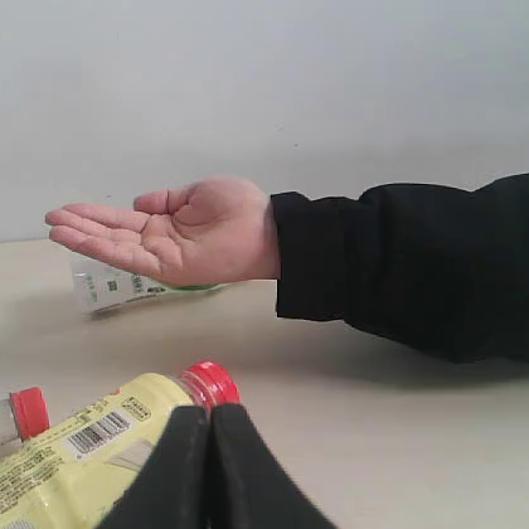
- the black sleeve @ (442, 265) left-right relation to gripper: Right.
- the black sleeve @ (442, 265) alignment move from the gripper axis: Right 5.3 in, down 1.6 in.
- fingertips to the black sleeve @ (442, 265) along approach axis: 8.9 in.
